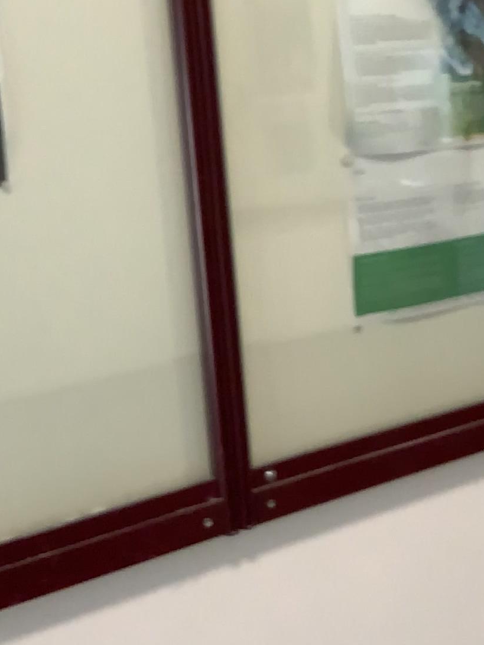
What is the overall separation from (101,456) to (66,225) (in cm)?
36

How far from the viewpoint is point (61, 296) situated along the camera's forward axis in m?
1.41

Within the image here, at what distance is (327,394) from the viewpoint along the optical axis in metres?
1.67

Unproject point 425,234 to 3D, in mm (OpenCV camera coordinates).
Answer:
(331, -158, 1705)

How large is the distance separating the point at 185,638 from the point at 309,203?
0.74 meters

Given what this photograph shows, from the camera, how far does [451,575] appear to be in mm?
1898

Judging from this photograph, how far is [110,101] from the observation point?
1394mm

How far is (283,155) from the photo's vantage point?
155 cm

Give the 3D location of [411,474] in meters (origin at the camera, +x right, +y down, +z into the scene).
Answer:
(0.32, 0.28, 1.80)

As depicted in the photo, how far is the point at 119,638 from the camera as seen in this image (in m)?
1.56

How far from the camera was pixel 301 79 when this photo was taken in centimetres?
154

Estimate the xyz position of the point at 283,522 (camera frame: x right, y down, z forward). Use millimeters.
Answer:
(73, 345, 1686)

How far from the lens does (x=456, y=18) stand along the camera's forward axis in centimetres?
165

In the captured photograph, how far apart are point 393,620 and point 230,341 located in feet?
2.28

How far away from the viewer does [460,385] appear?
181 centimetres
